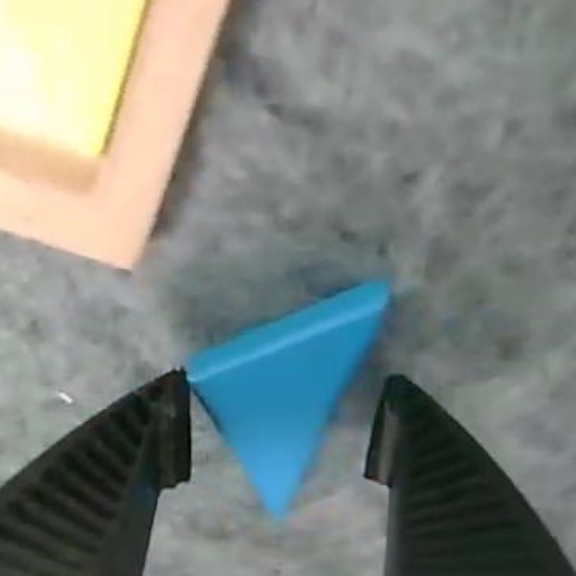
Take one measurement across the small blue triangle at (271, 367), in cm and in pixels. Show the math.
True size ≈ 2.1 cm
Edge pixels: (223, 343), (337, 401)
Apparent size = √((337 − 223)² + (401 − 343)²) = 128 px
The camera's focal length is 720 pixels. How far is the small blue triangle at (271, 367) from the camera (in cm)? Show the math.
Depth = focal length × true size / apparent size = 720 × 2.1 / 128 = 11.8 cm
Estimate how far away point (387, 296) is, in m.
0.112
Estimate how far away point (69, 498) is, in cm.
9.4
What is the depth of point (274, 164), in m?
0.108
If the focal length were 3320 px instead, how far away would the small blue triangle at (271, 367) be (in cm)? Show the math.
Depth = focal length × true size / apparent size = 3320 × 2.1 / 128 = 54.5 cm
